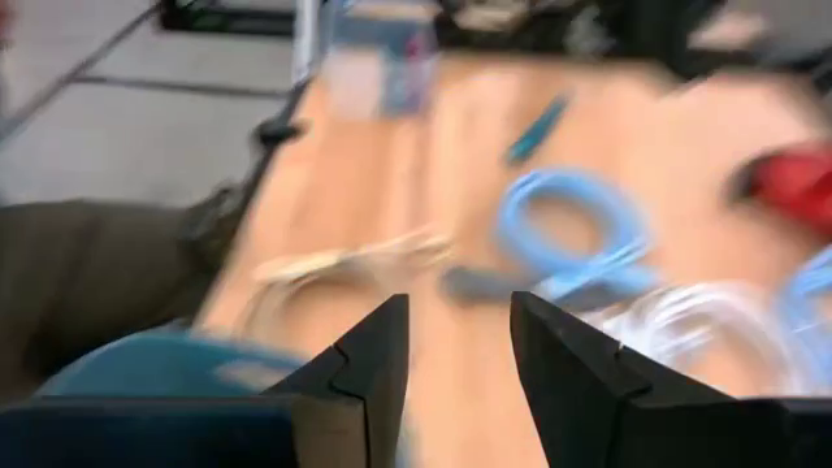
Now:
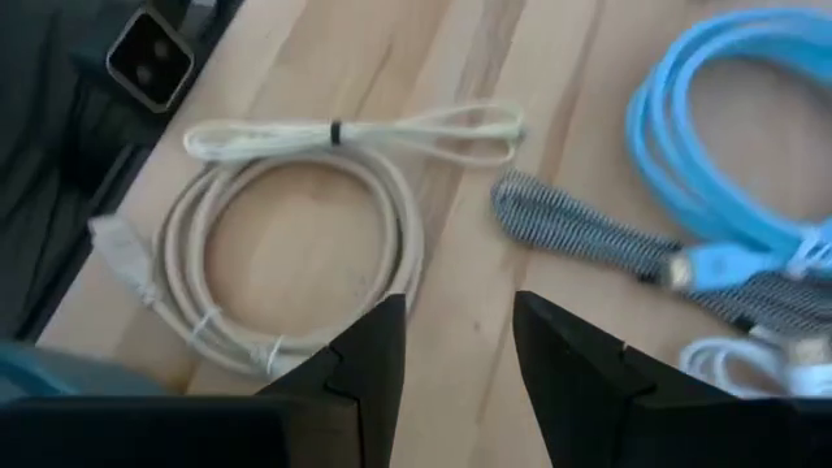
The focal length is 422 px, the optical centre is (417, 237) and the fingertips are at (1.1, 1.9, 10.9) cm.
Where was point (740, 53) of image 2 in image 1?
[553, 185]
